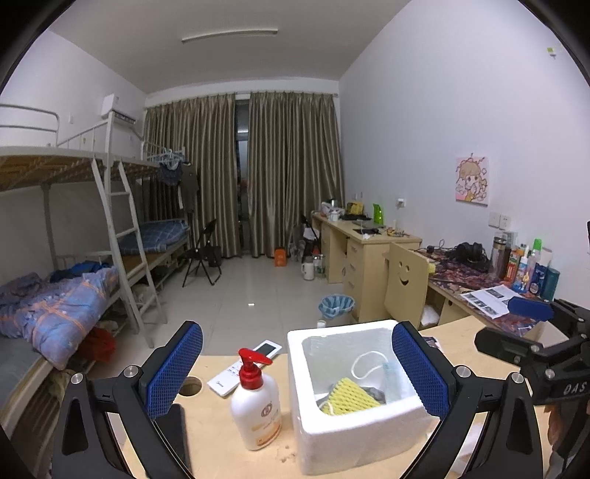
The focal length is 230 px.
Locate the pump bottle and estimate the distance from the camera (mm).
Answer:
[256, 407], 224 mm

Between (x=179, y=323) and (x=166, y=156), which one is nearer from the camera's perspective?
(x=179, y=323)

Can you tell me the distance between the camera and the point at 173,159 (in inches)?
90.91

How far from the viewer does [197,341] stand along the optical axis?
9.8 cm

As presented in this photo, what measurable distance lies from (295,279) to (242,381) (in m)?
2.597

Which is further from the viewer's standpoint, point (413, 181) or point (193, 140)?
point (193, 140)

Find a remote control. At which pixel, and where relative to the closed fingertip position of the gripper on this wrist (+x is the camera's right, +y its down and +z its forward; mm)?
(225, 381), offset (-139, 209, 249)

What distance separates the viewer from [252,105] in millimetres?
2964

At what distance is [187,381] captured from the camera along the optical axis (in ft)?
1.259

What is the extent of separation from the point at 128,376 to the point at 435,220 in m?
1.864

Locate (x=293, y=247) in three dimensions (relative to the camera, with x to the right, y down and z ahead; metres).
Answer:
(-0.045, -0.127, 3.430)

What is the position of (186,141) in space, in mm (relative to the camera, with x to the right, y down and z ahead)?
(-1750, -1819, 2965)

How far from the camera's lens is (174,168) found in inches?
89.46

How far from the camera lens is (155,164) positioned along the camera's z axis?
2.020 metres

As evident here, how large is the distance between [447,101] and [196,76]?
3501 mm

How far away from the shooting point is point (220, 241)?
3.513 m

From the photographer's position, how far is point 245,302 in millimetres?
2229

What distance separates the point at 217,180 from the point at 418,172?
281.8 cm

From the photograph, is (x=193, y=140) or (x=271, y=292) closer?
(x=271, y=292)
